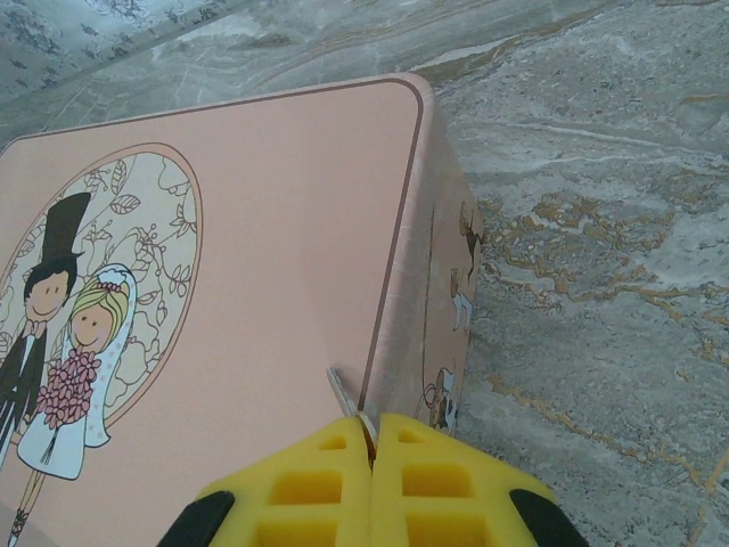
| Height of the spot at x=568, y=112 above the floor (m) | 0.000 |
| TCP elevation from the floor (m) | 0.090 |
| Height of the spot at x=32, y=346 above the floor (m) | 0.086 |
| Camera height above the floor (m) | 0.181 |
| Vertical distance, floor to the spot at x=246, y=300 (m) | 0.086 |
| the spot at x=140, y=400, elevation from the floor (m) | 0.086 |
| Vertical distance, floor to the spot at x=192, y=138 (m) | 0.086 |
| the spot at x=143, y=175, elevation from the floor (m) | 0.087 |
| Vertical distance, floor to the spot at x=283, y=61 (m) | 0.000 |
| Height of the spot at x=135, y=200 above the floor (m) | 0.087 |
